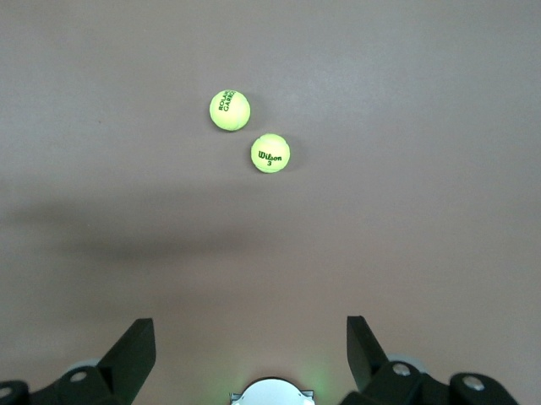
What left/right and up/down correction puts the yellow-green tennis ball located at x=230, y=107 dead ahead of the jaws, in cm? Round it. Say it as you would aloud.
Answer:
Left: five centimetres / up: seventeen centimetres.
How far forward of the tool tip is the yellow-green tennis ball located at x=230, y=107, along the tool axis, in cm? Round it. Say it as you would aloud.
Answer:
Thirty-nine centimetres.
